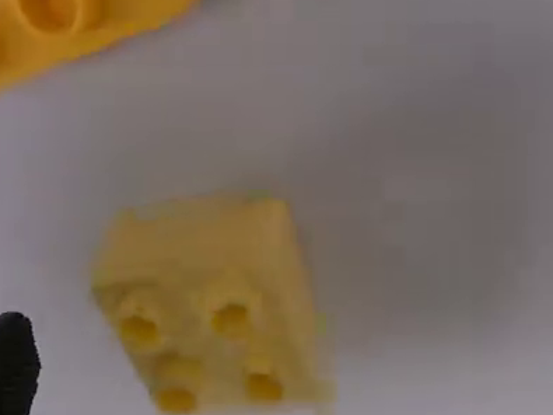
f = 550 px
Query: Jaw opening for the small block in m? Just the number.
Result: 0.037
